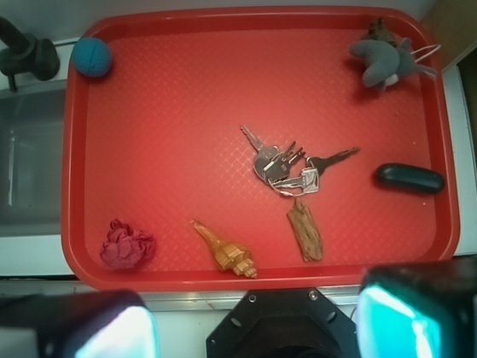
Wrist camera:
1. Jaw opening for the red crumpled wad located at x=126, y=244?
Somewhere near 4.5 centimeters.
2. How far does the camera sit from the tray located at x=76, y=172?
28.8 centimeters.
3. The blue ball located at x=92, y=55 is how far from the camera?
I'd estimate 28.4 centimeters.
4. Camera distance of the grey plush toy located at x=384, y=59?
I'd say 26.7 centimeters.
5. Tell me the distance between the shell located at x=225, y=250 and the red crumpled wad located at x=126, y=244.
About 9.6 centimeters.
